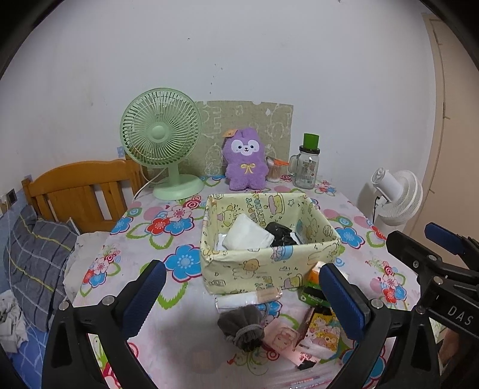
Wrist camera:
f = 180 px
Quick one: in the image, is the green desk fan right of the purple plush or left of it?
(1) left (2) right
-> 1
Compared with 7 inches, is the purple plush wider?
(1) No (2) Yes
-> 1
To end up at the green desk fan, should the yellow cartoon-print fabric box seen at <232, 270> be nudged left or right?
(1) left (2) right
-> 1
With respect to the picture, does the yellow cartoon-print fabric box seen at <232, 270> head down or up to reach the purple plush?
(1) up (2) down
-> 1
